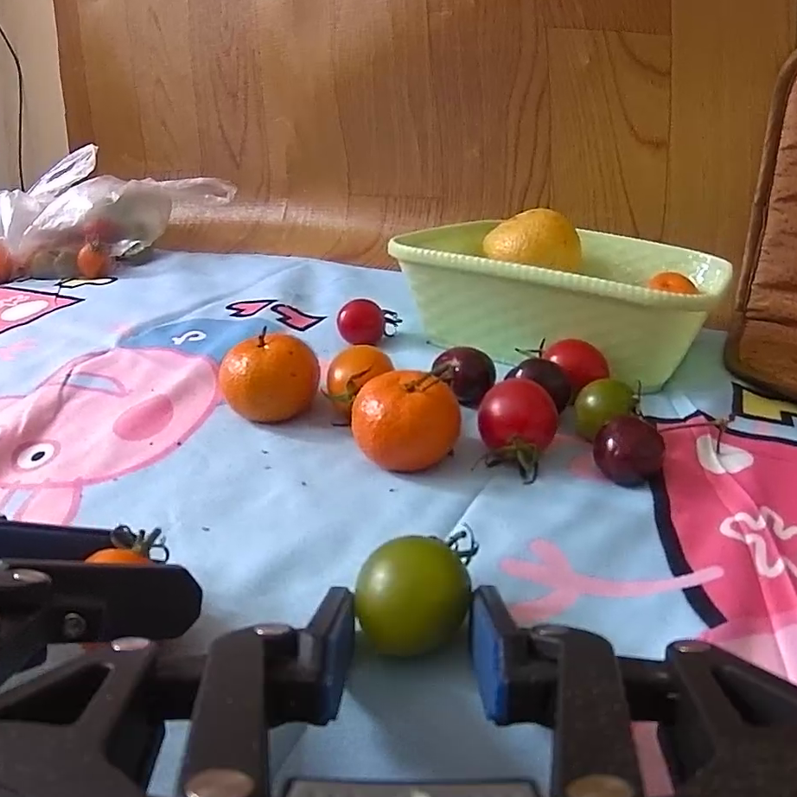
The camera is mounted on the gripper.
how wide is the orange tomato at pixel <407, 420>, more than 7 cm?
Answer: no
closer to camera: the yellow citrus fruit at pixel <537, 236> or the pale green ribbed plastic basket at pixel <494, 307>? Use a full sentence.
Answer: Looking at the yellow citrus fruit at pixel <537, 236> and the pale green ribbed plastic basket at pixel <494, 307>, what sits nearer the lens is the pale green ribbed plastic basket.
